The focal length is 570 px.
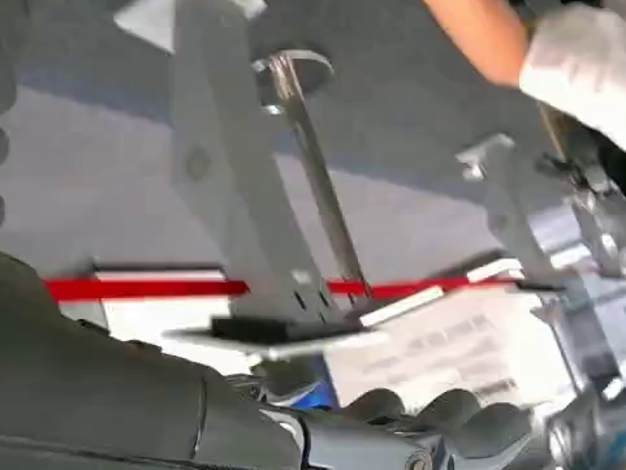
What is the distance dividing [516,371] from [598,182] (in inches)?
238.43

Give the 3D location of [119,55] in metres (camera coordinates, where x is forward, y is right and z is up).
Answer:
(1.796, -0.572, 0.536)

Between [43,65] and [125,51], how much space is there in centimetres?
22.8

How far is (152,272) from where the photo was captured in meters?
3.653

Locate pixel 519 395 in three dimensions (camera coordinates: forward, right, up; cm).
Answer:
(695.3, 268.9, -208.2)

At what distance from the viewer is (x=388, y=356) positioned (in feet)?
26.105

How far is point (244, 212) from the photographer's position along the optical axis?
135.9cm

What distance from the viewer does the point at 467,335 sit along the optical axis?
24.143ft

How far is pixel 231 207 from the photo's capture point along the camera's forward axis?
4.537 ft

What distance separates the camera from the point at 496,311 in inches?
284.08

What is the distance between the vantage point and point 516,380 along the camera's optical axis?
22.965 feet

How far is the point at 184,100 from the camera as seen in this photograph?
4.917 ft

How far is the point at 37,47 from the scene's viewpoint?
5.517ft

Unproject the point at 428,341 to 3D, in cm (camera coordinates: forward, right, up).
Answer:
(764.2, 161.9, -148.5)
